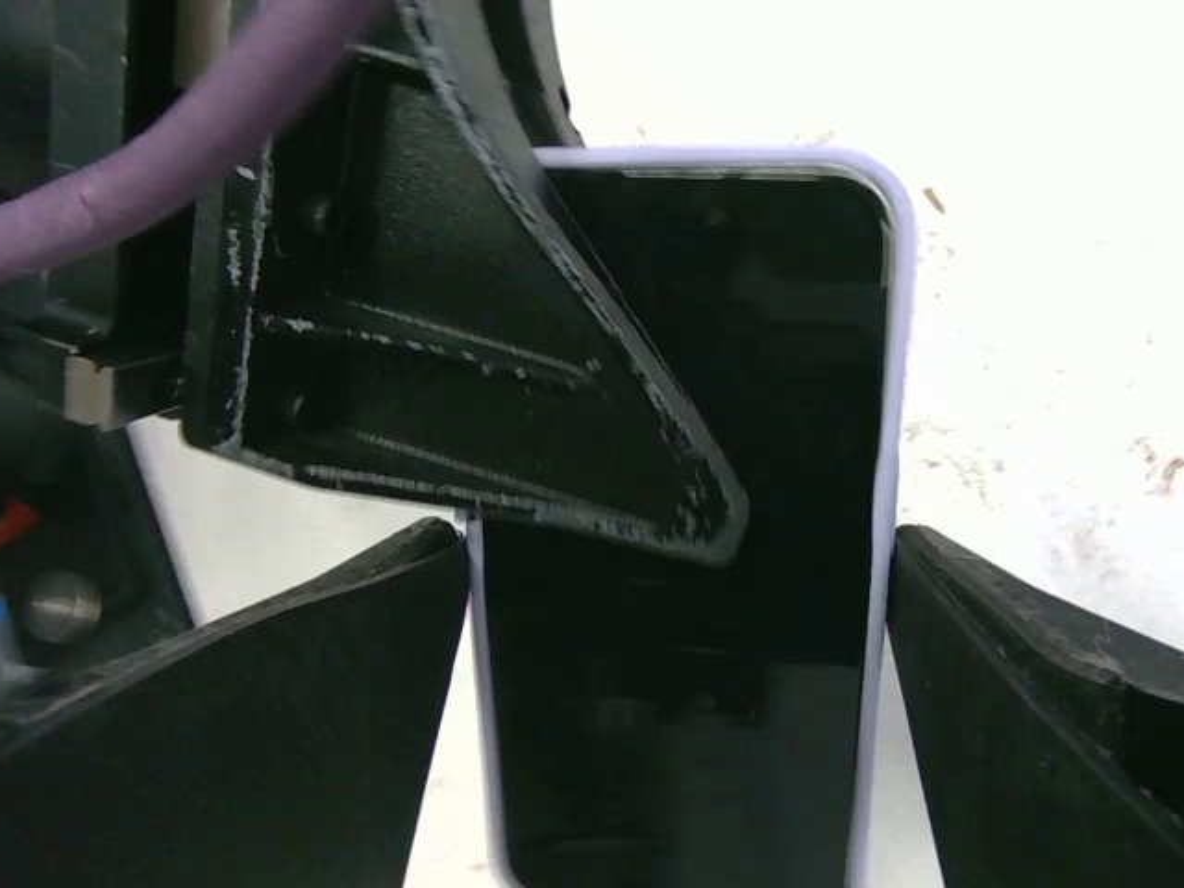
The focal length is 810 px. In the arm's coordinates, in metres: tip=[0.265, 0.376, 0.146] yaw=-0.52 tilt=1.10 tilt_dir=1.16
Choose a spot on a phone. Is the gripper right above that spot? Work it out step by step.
Phone: at (681, 676)
Where the gripper would land: (673, 541)
Gap right in the picture ≈ 0.000 m
Gap up in the picture ≈ -0.026 m
Picture right, in the arm's axes = (cos(yaw), sin(yaw)) = (cos(-0.52), sin(-0.52)) = (0.868, -0.497)
Picture up, in the arm's axes = (-sin(yaw), cos(yaw)) = (0.497, 0.868)
Move = gap right · picture right + gap up · picture up = 0.000 · (0.868, -0.497) + (-0.026) · (0.497, 0.868) = (-0.013, -0.023) m
Target = tip + move = (0.265, 0.376) + (-0.013, -0.023) = (0.252, 0.353) m
Distance to move = √((-0.013)² + (-0.023)²) = 0.026 m
Lined up (within 0.02 m)? 0.026 ≥ 0.02, so no
